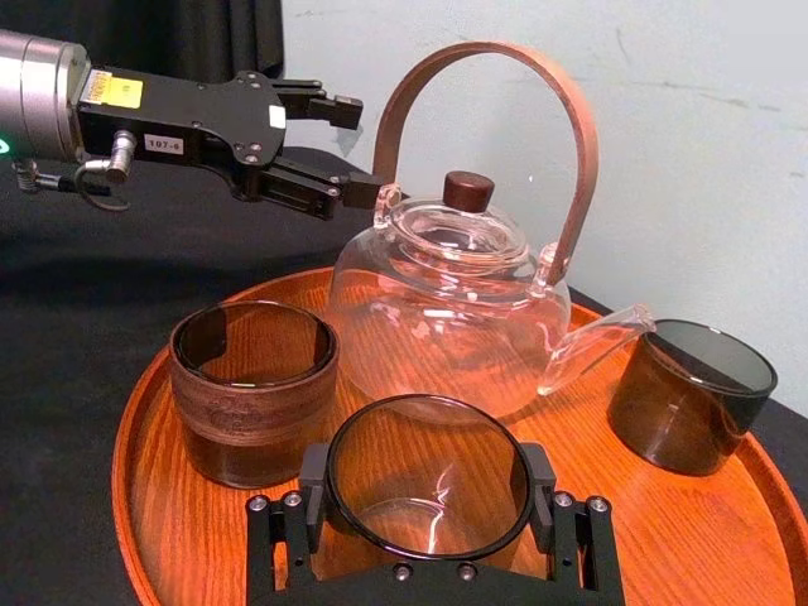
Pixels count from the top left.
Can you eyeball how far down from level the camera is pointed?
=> 29°
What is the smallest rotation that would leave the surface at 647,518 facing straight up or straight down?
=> 1°
